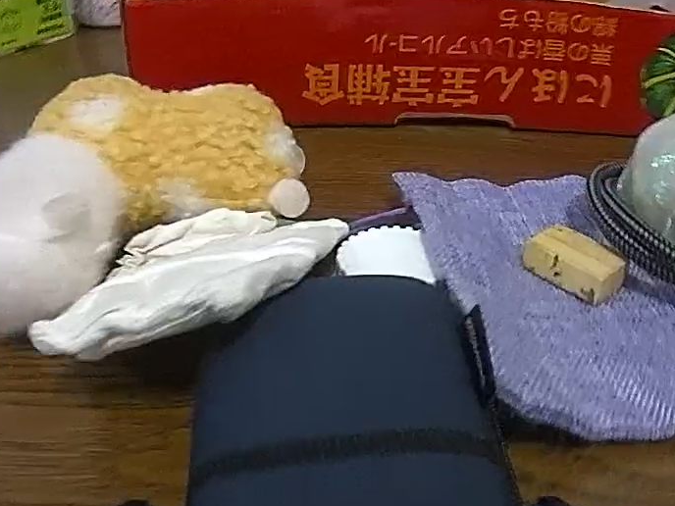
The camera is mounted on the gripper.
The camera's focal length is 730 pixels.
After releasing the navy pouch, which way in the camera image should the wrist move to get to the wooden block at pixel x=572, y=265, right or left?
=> right
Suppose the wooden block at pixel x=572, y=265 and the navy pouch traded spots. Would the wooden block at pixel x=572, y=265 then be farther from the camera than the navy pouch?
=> no
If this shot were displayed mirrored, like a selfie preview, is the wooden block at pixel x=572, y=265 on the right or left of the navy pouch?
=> left
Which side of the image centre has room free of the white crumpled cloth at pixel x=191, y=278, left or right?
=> right
